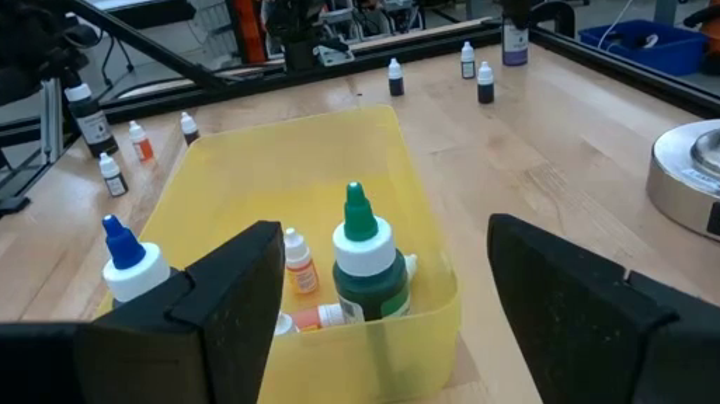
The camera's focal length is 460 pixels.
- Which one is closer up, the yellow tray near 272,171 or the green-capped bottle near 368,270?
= green-capped bottle
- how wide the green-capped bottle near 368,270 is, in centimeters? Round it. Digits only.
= 3
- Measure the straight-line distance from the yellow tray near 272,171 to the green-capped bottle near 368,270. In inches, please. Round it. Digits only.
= 10
